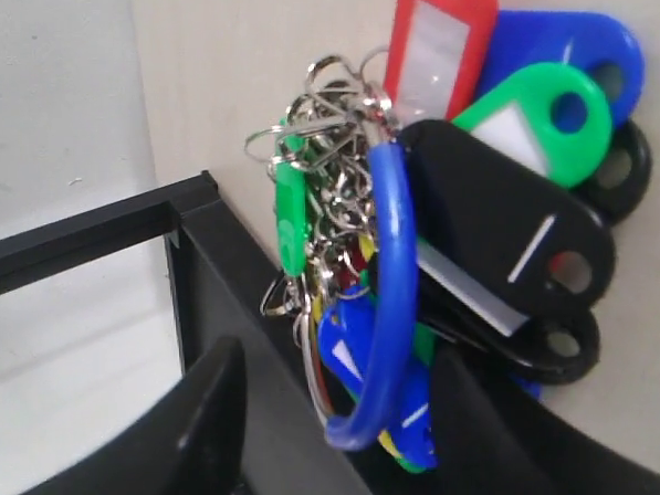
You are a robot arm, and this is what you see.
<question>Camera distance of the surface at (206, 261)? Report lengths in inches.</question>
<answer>~9.4 inches.</answer>
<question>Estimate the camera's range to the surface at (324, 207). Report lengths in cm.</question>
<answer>~14.2 centimetres.</answer>
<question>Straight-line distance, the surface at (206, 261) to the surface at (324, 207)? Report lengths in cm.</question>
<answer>~11.1 centimetres.</answer>
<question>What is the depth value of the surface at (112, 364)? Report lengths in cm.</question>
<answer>~45.0 centimetres.</answer>
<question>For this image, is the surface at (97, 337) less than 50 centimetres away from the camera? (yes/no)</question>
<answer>Yes.</answer>
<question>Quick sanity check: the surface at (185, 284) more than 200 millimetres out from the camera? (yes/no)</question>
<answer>Yes.</answer>
